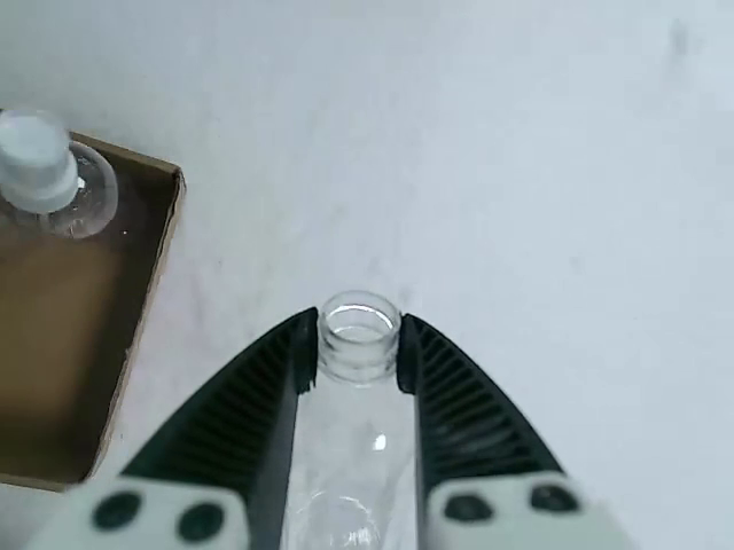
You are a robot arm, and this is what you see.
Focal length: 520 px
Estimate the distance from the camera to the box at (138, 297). Approximately 10.9 inches.
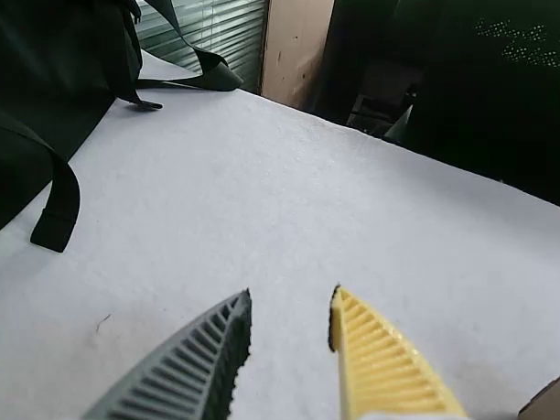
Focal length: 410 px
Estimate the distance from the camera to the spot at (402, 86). Approximately 59.8 inches.
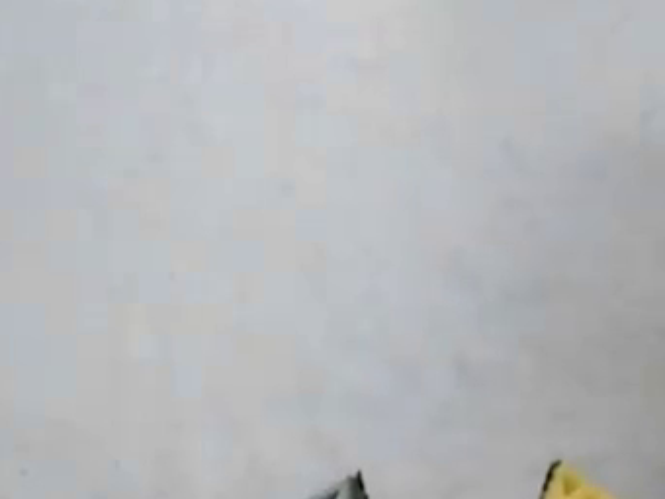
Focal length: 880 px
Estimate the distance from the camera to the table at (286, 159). Approximately 11.1 inches.
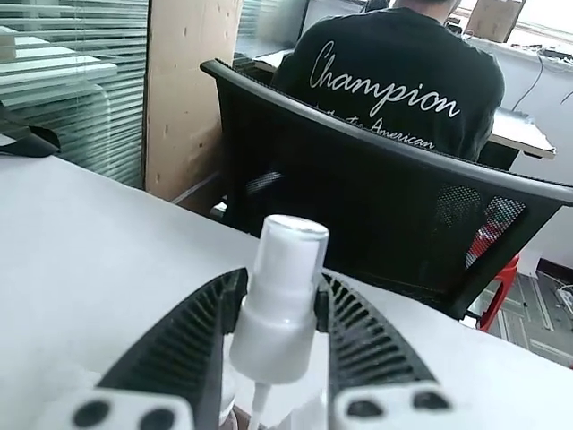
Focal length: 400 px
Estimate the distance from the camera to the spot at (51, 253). Approximately 16.9 inches.
